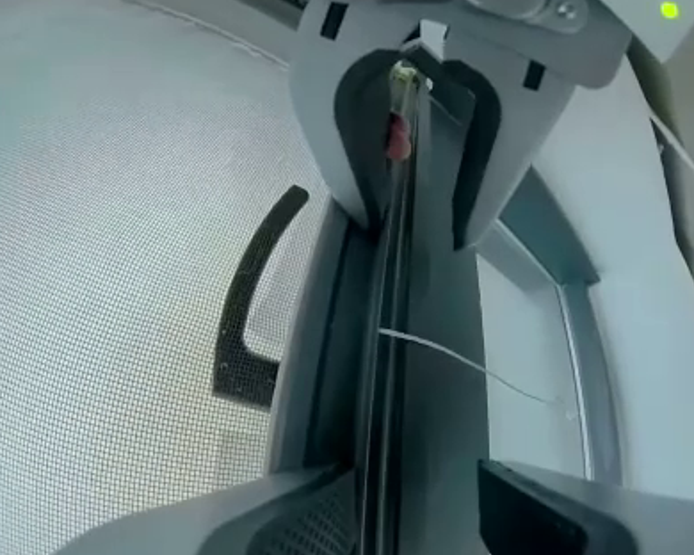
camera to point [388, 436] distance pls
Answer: 90 mm
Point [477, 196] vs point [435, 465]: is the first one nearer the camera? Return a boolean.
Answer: false
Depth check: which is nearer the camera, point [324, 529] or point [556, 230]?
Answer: point [324, 529]
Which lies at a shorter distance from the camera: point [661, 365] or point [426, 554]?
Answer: point [426, 554]
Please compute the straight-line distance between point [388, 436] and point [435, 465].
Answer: 28 mm
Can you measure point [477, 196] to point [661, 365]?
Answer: 730 mm
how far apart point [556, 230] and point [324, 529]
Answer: 695 mm
